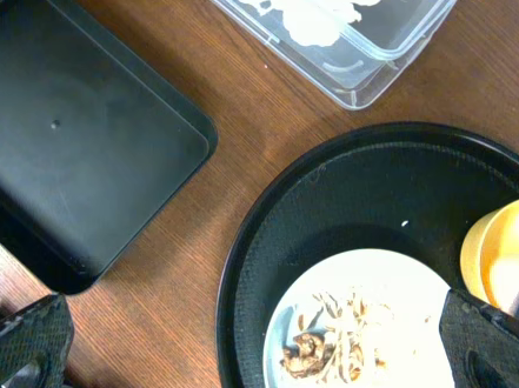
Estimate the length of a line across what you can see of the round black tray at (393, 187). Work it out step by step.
True size ≈ 31.0 cm
Edge pixels: (218, 302), (515, 155)
Size in pixels = √((515 − 218)² + (302 − 155)²) = 331 px
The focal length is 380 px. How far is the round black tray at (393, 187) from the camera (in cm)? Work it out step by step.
Distance from the camera = focal length × true size / size in pixels = 380 × 31.0 / 331 = 35.6 cm
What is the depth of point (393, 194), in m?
0.364
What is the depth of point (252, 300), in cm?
34.3
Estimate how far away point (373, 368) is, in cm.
33.4
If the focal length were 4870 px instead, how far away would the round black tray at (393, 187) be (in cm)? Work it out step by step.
Distance from the camera = focal length × true size / size in pixels = 4870 × 31.0 / 331 = 456.1 cm
